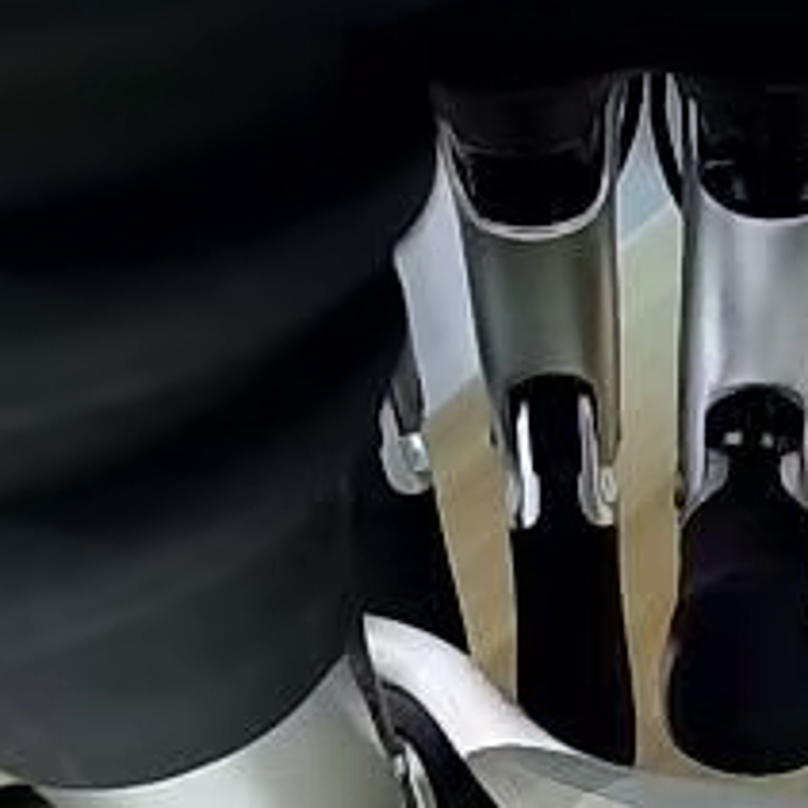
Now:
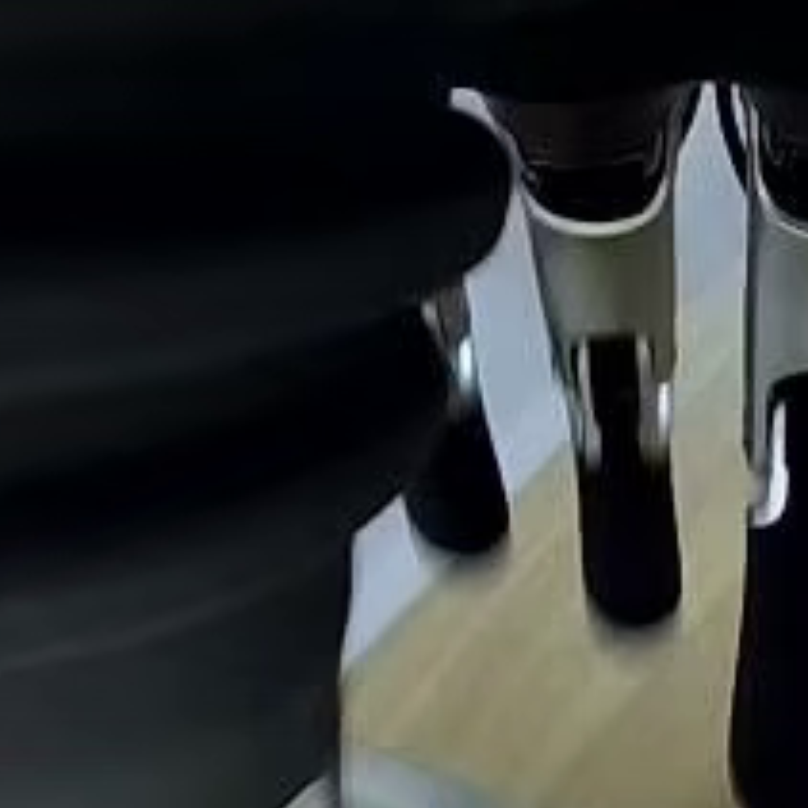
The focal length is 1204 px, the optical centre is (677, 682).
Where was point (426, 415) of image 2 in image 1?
on the gripper
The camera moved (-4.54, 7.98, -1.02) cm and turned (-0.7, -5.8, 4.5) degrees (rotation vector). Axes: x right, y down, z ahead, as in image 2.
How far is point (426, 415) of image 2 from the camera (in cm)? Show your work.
Same point in image 1: it moves with the camera, so can't triangulate
Depth ≈ 6.8 cm
